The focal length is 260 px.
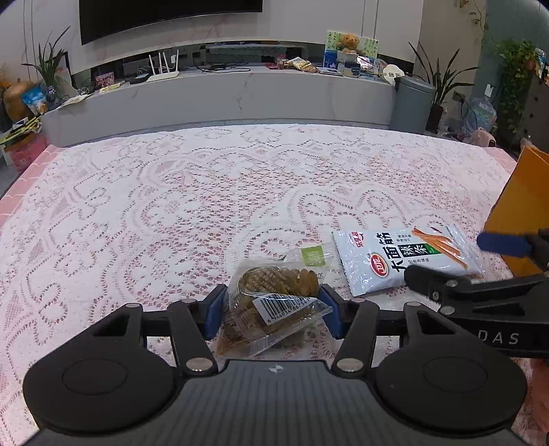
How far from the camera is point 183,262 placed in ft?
0.621

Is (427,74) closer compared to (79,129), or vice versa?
(79,129)

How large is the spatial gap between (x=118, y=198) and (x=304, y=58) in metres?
1.732

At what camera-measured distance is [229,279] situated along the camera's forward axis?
0.182 meters

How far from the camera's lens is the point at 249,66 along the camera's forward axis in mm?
1407

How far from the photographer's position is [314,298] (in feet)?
0.441

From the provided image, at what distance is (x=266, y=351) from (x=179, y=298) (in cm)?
7.0

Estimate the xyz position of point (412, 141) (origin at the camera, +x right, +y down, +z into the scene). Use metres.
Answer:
(0.242, -0.154, 0.387)

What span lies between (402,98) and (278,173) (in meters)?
1.498

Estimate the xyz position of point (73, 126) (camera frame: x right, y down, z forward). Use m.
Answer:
(-1.386, -0.703, 1.238)

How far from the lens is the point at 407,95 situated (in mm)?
1268

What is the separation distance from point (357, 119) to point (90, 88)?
1921mm

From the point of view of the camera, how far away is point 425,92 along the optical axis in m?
1.186

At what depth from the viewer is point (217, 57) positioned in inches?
55.47

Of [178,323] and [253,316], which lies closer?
[178,323]

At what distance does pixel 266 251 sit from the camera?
0.664 ft

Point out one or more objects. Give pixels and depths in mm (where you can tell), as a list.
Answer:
- orange box (518, 209)
- grey bin (412, 103): 1277 mm
- grey TV bench (223, 100): 1364 mm

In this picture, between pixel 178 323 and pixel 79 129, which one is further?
pixel 79 129
